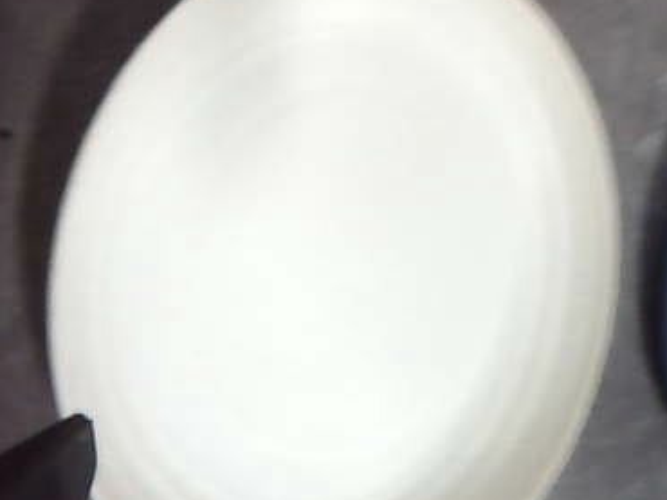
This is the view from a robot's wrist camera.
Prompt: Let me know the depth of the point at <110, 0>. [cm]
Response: 21.0

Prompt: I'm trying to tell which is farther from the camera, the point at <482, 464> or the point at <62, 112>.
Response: point at <482, 464>

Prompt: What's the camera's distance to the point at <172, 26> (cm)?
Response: 20.1

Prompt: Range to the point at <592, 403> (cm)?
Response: 34.2

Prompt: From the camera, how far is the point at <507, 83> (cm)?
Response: 27.8

